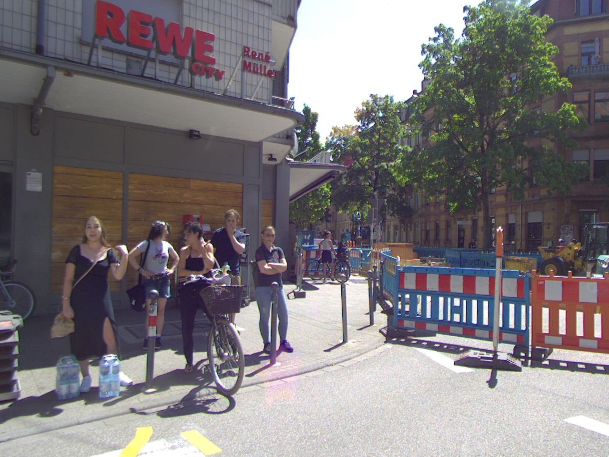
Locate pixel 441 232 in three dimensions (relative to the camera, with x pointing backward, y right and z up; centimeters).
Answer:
(-4943, 1462, -37)

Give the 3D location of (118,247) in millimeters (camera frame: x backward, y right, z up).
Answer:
(-4948, -1889, -191)

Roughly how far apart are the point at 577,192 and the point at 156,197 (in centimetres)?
2876

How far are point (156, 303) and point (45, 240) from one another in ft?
10.3

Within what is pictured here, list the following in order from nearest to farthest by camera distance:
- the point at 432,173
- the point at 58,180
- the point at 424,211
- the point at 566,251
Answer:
the point at 58,180 < the point at 566,251 < the point at 432,173 < the point at 424,211

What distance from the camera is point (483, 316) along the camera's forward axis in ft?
29.3

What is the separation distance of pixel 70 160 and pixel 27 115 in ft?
3.04

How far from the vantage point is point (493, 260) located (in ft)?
86.0

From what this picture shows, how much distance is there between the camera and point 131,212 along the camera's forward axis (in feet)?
29.7

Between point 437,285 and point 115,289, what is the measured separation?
488 cm

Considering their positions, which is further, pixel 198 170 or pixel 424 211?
pixel 424 211

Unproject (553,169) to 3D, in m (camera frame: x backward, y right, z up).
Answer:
(-25.55, 13.82, 3.17)

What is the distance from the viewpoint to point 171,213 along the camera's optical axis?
949 centimetres

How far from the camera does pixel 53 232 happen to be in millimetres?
8268

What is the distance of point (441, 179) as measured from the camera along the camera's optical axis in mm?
31225

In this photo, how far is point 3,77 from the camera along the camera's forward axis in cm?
435

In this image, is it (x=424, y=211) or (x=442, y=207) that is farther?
(x=424, y=211)

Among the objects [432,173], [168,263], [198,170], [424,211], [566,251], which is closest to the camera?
[168,263]

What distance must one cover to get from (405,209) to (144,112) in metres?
44.7

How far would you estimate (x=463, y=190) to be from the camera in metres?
30.9

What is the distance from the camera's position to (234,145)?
33.4 feet

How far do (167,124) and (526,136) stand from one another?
91.8 feet

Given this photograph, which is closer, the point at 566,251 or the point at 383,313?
the point at 383,313
